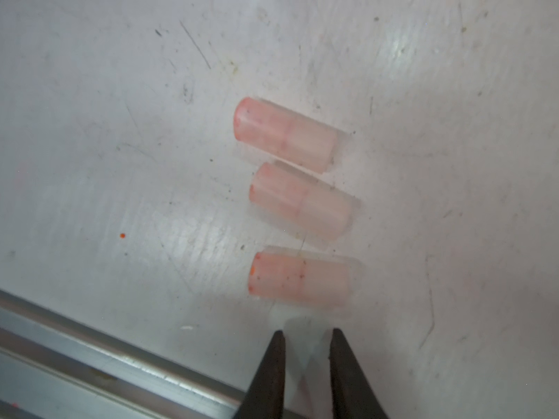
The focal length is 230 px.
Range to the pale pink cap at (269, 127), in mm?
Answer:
94
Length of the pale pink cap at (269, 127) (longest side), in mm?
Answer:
42
